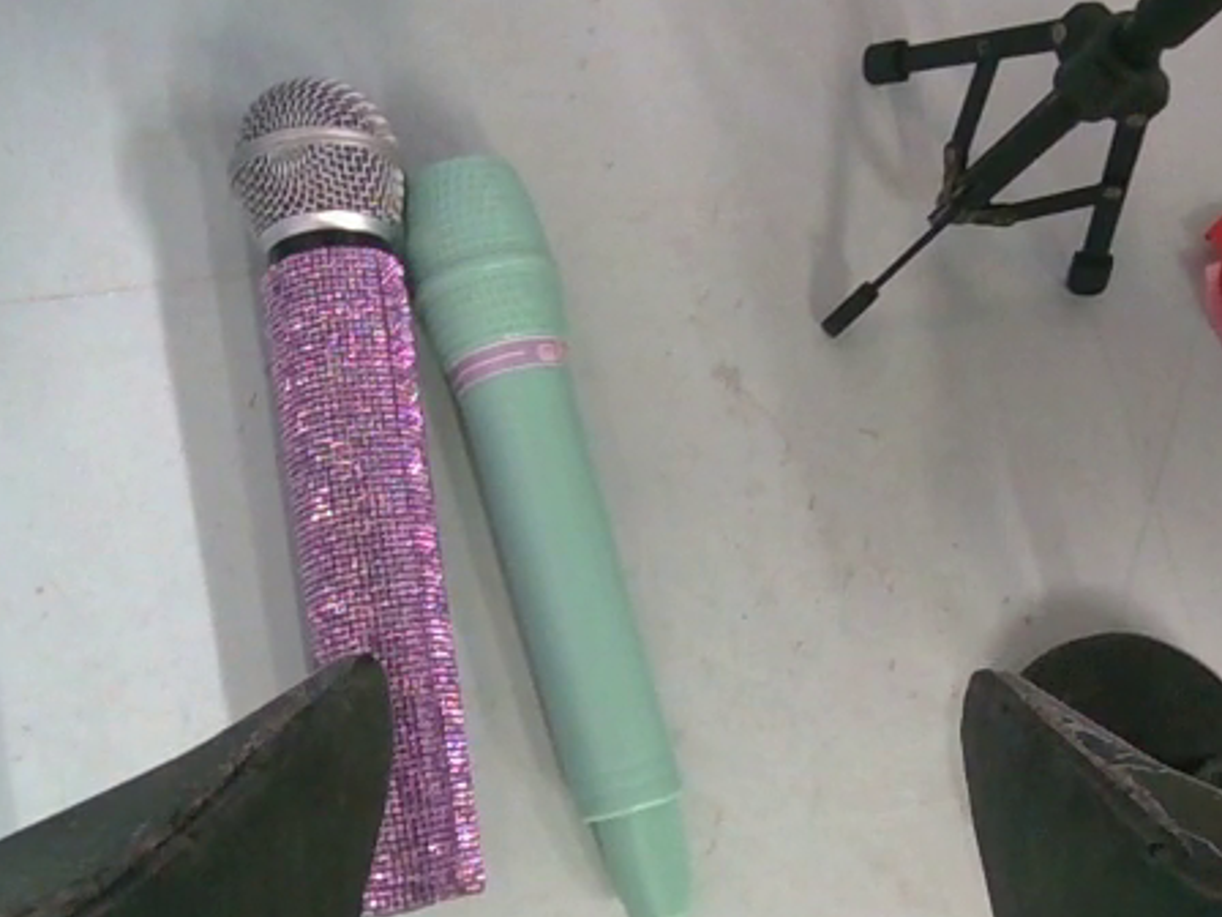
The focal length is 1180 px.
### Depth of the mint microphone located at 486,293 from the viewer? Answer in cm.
34

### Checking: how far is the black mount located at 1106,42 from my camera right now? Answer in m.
0.35

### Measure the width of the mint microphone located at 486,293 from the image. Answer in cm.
3

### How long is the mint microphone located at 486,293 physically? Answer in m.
0.23

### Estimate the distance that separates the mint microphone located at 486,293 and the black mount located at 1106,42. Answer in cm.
20

